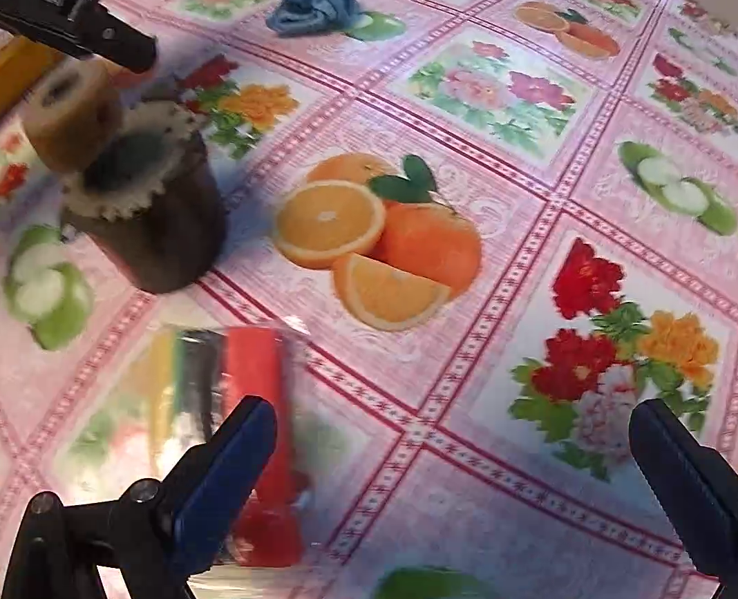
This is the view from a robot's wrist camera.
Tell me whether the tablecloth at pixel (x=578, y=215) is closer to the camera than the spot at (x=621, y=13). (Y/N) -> Y
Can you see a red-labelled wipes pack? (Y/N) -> N
